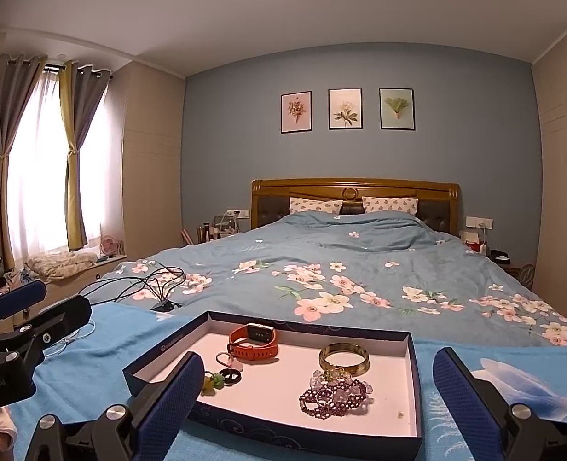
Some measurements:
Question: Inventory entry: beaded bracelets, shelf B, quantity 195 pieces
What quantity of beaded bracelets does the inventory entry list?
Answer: 195 pieces

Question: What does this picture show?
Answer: A bedroom with a large bed in floral bedding, and in front a shallow box holding an orange-banded watch, a gold bangle and beaded jewelry, with gripper parts at the edges.

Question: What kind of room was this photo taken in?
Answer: A bedroom

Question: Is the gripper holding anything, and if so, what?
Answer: Nothing that can be seen

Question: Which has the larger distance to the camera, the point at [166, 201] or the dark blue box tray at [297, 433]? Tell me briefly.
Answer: The point at [166, 201].

